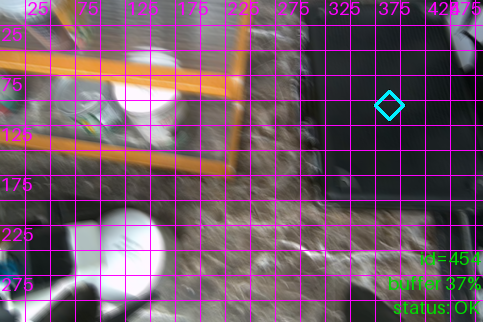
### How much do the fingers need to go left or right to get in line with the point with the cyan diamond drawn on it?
Right 22.6 cm

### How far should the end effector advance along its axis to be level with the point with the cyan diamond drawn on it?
26.8 cm

